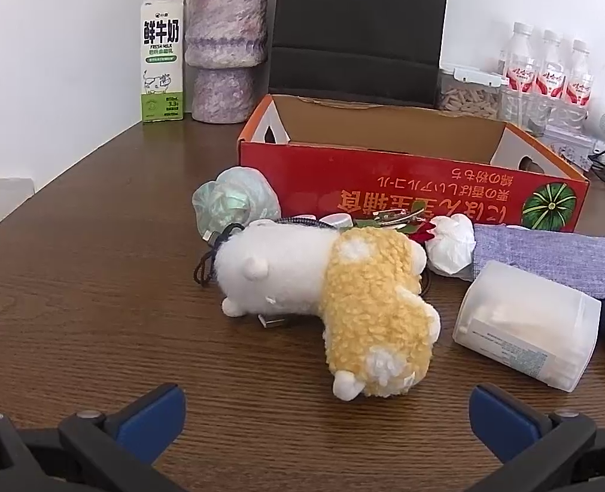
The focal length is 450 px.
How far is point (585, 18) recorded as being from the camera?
635 millimetres

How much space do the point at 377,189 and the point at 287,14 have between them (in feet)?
1.285

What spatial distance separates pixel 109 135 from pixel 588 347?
89.0 cm

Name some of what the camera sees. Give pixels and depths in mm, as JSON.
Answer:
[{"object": "green ball", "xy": [233, 199], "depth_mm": 330}, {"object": "open red cardboard box", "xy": [410, 193], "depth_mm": 381}, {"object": "milk carton", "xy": [163, 56], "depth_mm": 670}, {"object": "yellow plush", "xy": [374, 316], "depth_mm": 208}, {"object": "flower vase", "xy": [227, 50], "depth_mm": 635}, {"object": "black paper bag", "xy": [362, 2], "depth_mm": 596}]

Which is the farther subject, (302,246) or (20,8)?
(20,8)

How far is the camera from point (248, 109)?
716mm

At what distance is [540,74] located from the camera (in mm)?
661

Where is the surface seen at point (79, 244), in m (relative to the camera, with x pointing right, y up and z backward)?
(-0.193, 0.004, -0.353)

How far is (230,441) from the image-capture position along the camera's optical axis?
197mm

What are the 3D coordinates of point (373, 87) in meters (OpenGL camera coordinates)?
(0.107, 0.245, -0.653)

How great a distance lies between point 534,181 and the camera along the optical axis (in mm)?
367

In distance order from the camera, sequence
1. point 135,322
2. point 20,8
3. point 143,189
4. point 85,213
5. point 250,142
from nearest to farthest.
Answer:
point 135,322 < point 250,142 < point 85,213 < point 143,189 < point 20,8

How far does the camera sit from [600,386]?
0.229 m

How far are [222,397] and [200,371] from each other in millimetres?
24

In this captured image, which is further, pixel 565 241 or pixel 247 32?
pixel 247 32

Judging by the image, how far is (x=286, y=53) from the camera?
2.107 ft

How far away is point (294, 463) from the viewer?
18.8 cm

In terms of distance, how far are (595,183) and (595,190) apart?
0.162 feet
